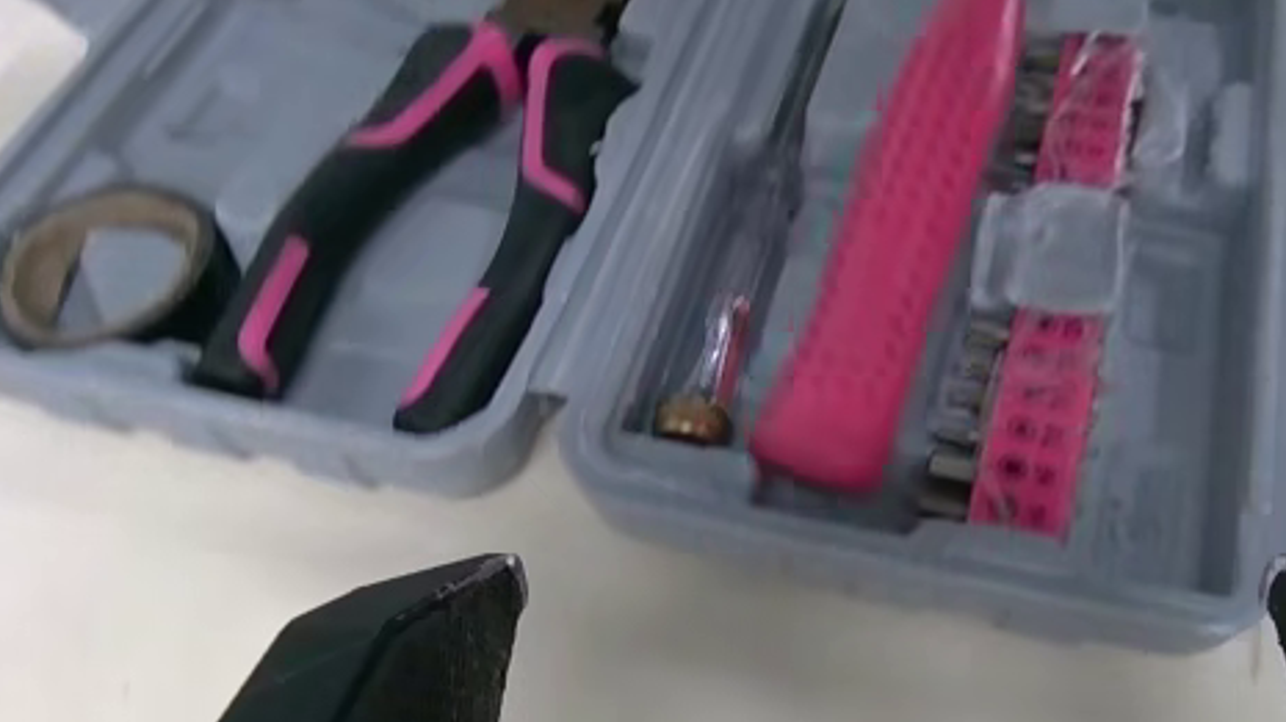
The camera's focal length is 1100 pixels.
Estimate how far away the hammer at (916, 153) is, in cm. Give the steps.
True span ≈ 2.2 cm
Edge pixels: (869, 137), (981, 176)
Apparent span = √((981 - 869)² + (176 - 137)²) = 119 px
Distance from the camera = focal length × true span / apparent span = 1100 × 2.2 / 119 = 20.3 cm
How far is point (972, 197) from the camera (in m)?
0.204
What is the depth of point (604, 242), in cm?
20.6
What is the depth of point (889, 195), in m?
0.196
